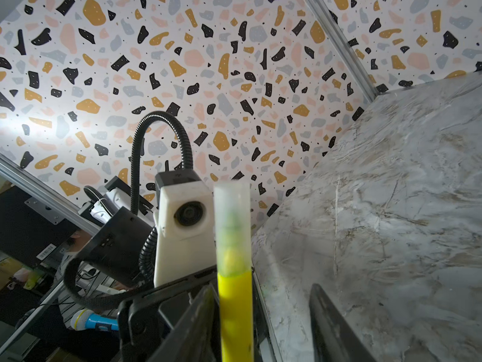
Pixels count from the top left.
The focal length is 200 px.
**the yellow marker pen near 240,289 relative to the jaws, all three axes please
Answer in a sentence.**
The gripper-frame move from the fingertips to the yellow marker pen near 240,289 is 0.8 centimetres left, 1.2 centimetres up and 0.6 centimetres back.

